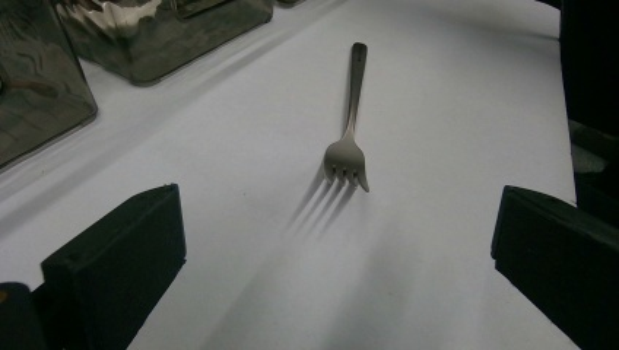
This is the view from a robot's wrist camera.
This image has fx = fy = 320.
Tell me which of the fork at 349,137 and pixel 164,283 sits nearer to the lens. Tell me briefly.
Should be pixel 164,283.

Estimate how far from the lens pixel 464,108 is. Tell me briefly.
It's about 0.240 m away.

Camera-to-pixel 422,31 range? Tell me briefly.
Somewhere near 0.325 m.

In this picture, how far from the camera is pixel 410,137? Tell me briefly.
0.206 m from the camera.

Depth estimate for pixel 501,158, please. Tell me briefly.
0.207 m, roughly.

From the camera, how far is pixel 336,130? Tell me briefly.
I'd estimate 0.201 m.

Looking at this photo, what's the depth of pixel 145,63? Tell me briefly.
Close to 0.191 m.

